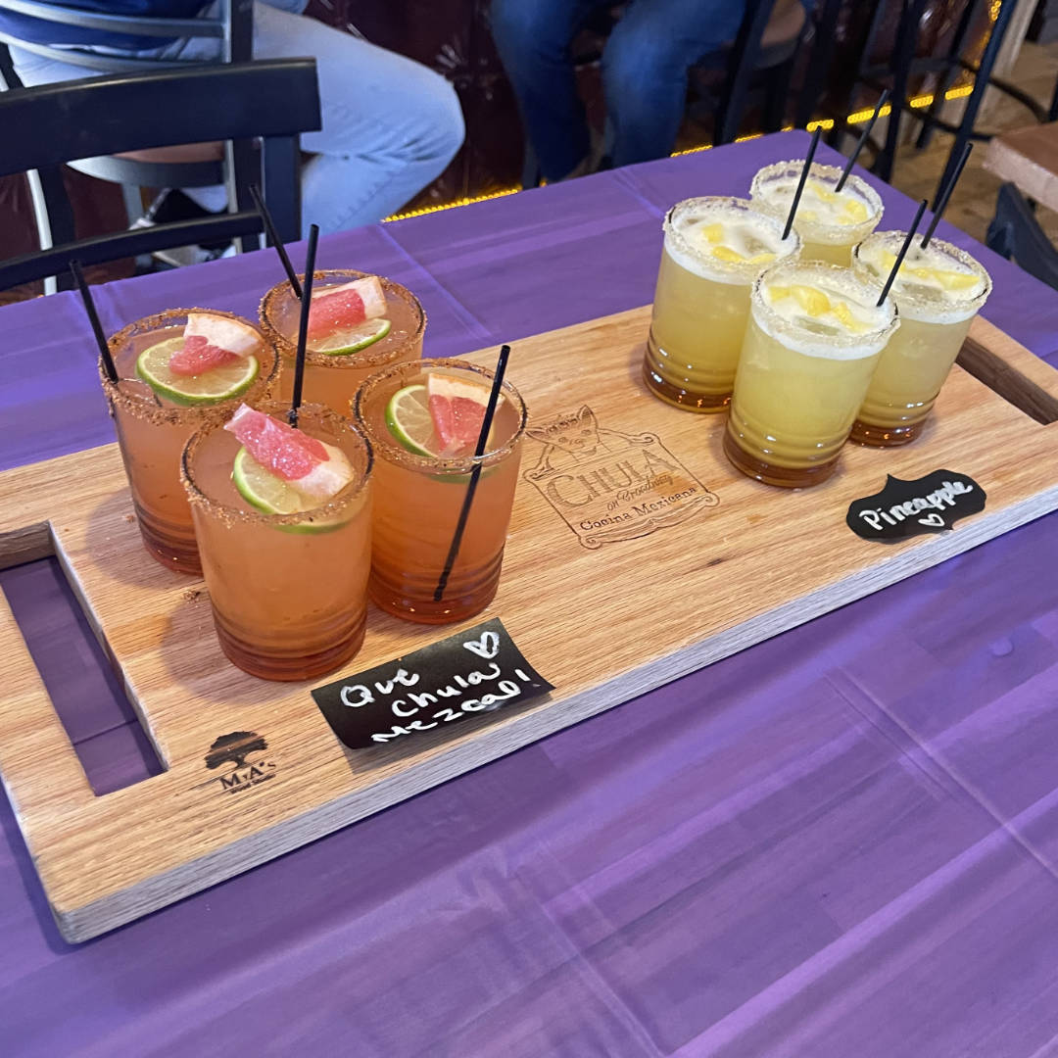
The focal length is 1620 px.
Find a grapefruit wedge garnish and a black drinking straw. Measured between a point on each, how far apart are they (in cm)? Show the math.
Grapefruit wedge garnish: at (283, 464), depth ≈ 57.2 cm
Black drinking straw: at (474, 474), depth ≈ 59.6 cm
Difference across the image ≈ 6.7 cm
Depth difference = 59.6 - 57.2 = 2.4 cm
Distance = sqrt(difference across the image^2 + depth difference^2) = sqrt(6.7^2 + 2.4^2) = 7.1 cm
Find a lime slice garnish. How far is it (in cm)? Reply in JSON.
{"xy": [194, 383], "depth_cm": 61.5}
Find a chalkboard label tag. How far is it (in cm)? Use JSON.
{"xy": [431, 688], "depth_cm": 61.7}
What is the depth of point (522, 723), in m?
0.625
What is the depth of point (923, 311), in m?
0.711
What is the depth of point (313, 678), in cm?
62.5
